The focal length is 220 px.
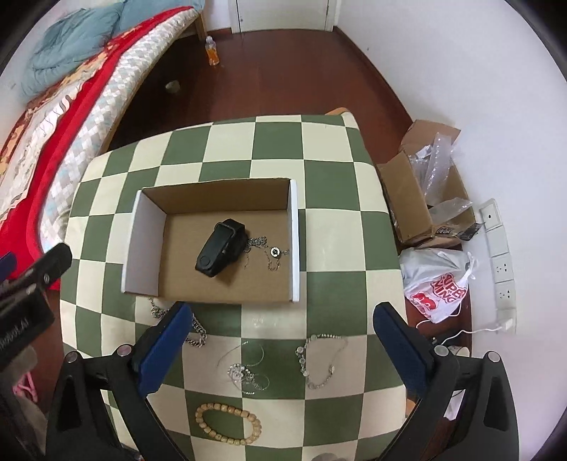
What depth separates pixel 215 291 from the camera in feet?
0.806

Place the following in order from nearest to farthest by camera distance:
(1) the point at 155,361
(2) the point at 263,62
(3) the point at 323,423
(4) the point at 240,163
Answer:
(1) the point at 155,361, (3) the point at 323,423, (4) the point at 240,163, (2) the point at 263,62

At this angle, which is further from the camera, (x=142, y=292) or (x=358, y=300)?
(x=358, y=300)

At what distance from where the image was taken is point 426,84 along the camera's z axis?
608 mm

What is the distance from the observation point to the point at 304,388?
0.702ft

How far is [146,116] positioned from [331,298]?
1.310 meters

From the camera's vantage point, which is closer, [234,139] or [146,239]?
[146,239]

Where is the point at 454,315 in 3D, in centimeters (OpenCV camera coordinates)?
(65.7, 28.3, 60.0)

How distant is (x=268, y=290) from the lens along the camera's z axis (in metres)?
0.247

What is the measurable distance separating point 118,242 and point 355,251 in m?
0.338

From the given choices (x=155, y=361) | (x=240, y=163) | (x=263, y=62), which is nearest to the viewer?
(x=155, y=361)

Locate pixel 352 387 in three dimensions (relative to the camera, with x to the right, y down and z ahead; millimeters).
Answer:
(86, 179, 213)

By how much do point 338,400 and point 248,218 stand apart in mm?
255

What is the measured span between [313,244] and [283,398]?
7.59 inches

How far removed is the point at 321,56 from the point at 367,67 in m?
0.324

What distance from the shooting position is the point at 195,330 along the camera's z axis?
232mm

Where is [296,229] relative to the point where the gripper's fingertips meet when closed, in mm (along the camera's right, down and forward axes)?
(12, -47, 64)

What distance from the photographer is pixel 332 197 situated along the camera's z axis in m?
0.281

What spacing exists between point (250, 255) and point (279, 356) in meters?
0.124

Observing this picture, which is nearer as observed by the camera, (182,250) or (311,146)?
(182,250)

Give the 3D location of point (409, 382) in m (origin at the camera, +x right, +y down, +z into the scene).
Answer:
(0.051, 0.056, 0.062)

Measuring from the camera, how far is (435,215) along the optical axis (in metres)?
0.628

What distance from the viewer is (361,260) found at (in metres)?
0.258

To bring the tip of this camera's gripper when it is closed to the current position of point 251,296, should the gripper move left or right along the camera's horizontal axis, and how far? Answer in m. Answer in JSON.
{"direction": "left", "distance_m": 0.036}

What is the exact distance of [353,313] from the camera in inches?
9.45

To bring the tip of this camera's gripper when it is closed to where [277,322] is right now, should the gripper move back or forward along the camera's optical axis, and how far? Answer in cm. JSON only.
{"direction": "forward", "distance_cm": 10.8}

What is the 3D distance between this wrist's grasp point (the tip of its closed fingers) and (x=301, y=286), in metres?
0.124
